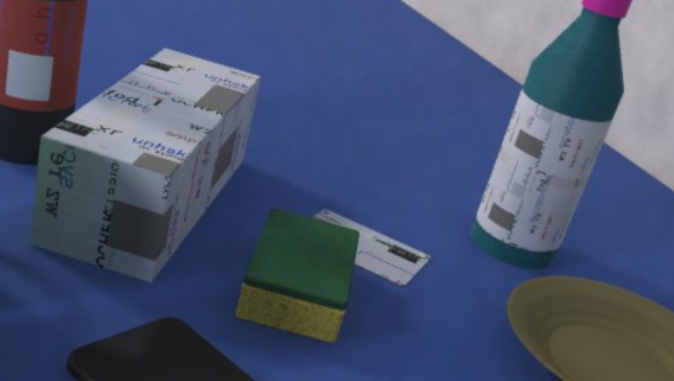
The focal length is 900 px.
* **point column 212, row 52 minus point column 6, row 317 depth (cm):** 45
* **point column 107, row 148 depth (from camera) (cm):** 49
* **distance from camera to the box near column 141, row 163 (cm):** 49
